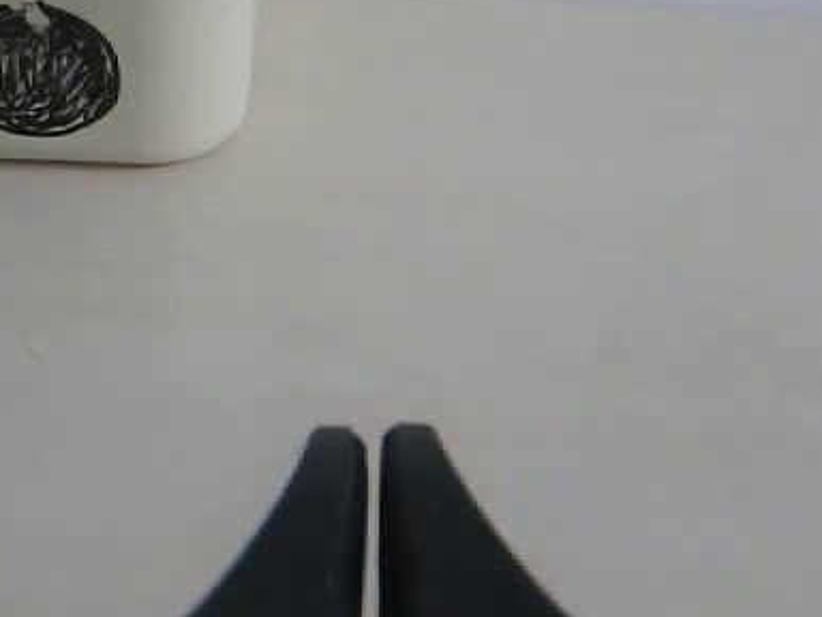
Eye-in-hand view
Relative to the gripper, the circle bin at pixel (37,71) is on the left.
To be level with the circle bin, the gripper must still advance 33.2 centimetres.
